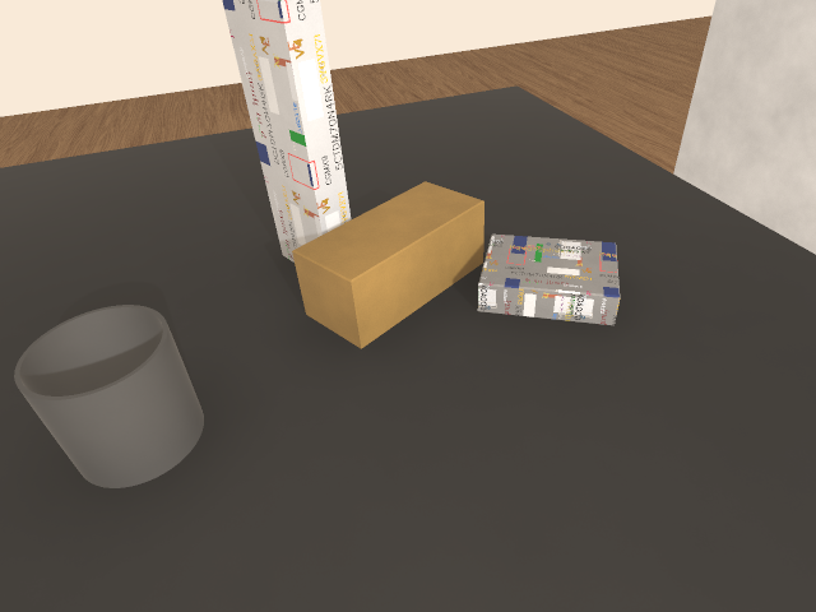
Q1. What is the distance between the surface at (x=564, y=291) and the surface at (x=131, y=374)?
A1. 0.202 metres.

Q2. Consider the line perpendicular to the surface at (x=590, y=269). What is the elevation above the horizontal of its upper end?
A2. 90°.

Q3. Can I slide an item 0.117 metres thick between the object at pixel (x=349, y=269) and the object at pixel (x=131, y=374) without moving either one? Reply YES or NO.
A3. NO.

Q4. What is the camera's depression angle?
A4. 37°.

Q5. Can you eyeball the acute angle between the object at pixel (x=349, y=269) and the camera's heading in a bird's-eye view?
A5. 46°.

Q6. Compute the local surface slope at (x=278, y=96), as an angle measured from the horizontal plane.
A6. 90°.

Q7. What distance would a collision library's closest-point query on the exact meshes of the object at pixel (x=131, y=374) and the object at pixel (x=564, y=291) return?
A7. 0.150 metres.

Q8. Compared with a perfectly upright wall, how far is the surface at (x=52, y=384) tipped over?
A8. 1°.

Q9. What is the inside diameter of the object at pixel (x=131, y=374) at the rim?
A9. 0.052 metres.

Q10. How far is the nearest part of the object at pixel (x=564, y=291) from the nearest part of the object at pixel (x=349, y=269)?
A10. 0.004 metres.

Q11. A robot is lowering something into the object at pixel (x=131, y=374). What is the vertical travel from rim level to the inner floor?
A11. 0.047 metres.

